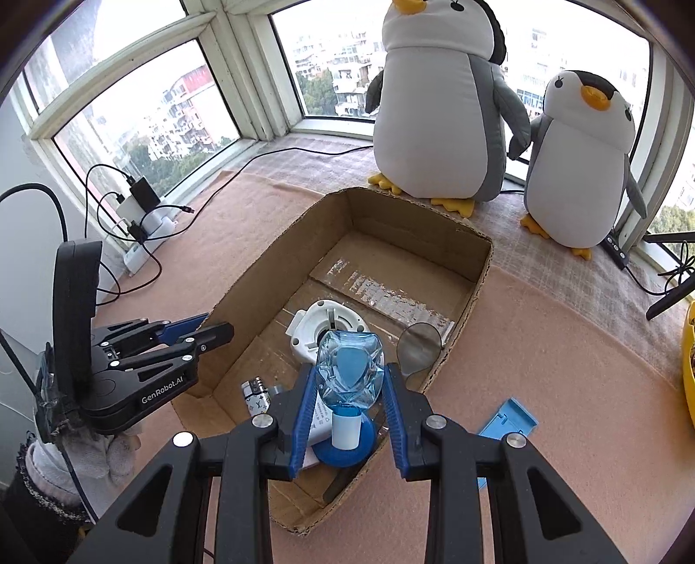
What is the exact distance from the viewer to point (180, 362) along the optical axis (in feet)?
0.457

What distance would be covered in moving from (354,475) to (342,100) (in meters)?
0.593

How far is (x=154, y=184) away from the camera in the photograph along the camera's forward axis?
0.419 m

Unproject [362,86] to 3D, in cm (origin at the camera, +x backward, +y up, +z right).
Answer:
(-37.6, 39.5, 2.4)

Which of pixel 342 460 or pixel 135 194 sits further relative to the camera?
pixel 135 194

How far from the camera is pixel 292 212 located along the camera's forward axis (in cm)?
35.3

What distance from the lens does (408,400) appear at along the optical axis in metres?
0.089

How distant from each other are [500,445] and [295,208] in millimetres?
360

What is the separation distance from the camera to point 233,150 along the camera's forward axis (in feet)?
1.657

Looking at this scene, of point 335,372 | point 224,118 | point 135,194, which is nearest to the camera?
point 335,372

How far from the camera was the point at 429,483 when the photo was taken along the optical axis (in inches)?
6.47

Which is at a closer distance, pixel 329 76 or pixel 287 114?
pixel 329 76

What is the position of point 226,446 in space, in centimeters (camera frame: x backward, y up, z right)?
(-6.2, -4.1, -3.4)

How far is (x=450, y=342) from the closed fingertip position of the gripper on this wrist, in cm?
7.0

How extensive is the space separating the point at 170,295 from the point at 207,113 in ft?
1.390

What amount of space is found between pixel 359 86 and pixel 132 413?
0.554 meters

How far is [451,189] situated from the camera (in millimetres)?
282

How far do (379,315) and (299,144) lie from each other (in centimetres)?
43.1

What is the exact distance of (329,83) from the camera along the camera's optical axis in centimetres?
40.3

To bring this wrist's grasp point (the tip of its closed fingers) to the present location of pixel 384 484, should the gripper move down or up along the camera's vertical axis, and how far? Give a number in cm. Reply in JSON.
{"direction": "down", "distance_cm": 10.5}

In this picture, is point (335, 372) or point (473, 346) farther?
point (473, 346)

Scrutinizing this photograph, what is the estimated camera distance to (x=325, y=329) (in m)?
0.200

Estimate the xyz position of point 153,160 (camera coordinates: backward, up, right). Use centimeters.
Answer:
(-39.0, 29.5, -40.7)

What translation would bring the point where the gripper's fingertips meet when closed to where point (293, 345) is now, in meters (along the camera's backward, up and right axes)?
(-0.058, 0.005, -0.040)

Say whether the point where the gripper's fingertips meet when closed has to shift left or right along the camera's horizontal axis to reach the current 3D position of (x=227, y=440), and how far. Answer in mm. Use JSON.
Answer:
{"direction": "left", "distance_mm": 36}

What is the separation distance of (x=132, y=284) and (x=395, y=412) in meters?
0.497

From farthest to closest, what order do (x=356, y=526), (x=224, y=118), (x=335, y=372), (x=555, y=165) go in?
1. (x=224, y=118)
2. (x=555, y=165)
3. (x=356, y=526)
4. (x=335, y=372)
